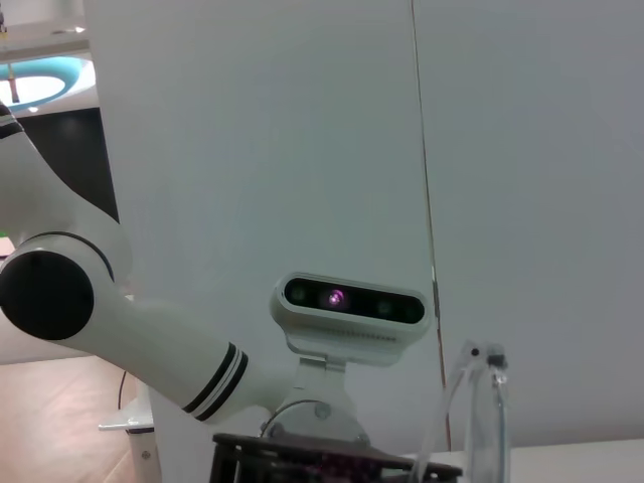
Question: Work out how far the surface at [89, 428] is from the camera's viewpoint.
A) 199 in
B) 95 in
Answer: B)

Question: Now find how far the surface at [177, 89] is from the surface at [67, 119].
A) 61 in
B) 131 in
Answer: B)

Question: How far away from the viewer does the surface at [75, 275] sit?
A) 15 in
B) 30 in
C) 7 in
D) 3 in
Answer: A)

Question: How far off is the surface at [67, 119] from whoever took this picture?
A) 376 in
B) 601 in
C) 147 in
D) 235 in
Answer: C)

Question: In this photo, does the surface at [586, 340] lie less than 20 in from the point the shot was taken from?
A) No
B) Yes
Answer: A)

